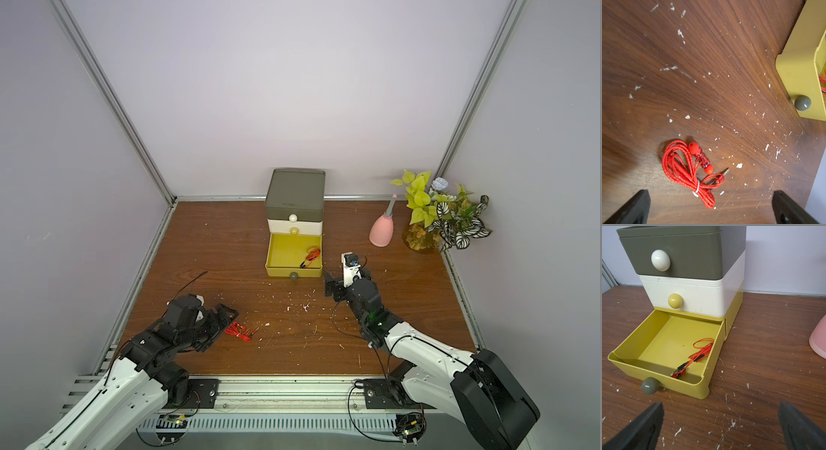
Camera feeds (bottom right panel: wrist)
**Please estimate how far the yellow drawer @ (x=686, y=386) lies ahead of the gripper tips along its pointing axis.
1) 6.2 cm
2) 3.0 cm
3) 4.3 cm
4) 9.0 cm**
4) 9.0 cm

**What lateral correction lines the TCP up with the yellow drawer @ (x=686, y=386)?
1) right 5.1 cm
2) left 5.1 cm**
2) left 5.1 cm

